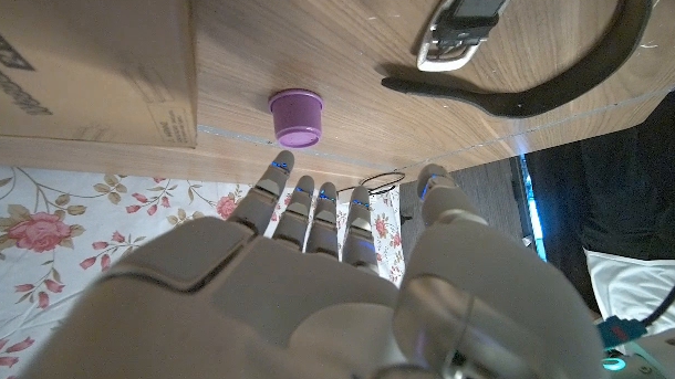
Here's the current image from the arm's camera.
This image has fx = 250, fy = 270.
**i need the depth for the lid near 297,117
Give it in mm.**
264 mm

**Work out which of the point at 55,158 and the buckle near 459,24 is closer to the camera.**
the buckle near 459,24

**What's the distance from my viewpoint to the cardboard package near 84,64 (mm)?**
110 mm

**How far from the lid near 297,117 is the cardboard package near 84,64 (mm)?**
170 mm

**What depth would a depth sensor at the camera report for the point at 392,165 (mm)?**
631 mm

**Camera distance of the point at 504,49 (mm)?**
243 mm

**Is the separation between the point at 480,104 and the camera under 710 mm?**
yes

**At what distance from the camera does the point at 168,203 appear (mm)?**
516 mm

